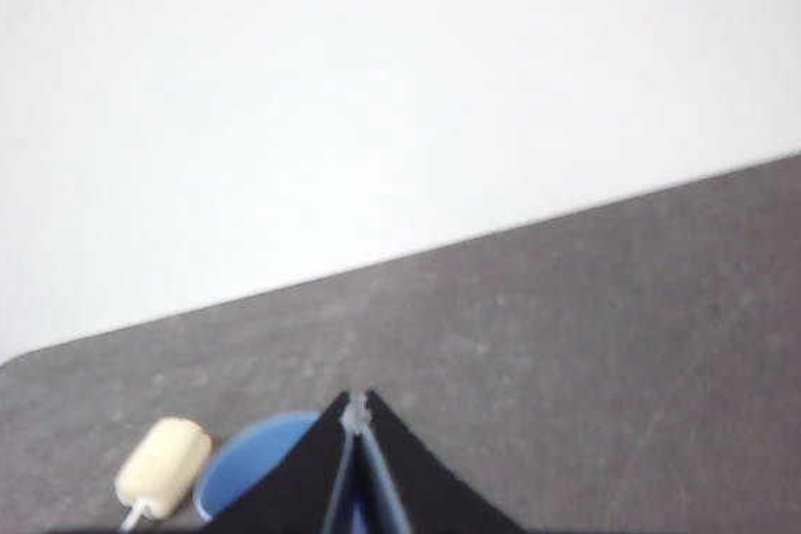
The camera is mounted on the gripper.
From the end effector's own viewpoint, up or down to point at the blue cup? Down from the camera's view.
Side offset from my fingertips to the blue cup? For the blue cup: 58 millimeters left.
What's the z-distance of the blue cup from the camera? 382 millimeters or so.
